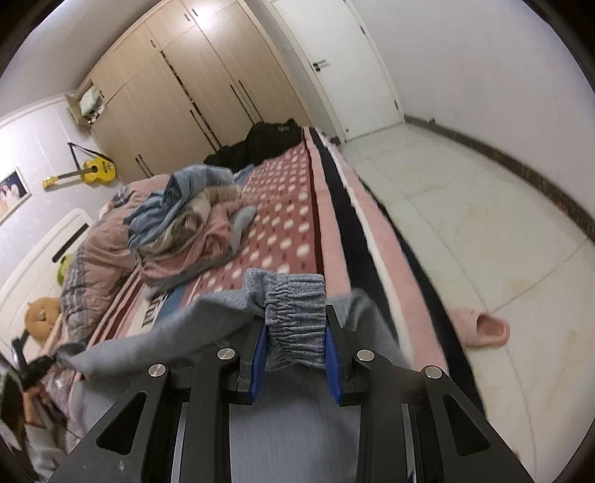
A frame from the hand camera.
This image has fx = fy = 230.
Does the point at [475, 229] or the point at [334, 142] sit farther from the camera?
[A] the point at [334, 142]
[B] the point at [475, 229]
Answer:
A
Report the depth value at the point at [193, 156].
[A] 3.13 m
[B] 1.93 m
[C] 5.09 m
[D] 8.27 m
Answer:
B
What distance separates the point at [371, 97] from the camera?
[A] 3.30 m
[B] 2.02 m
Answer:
B
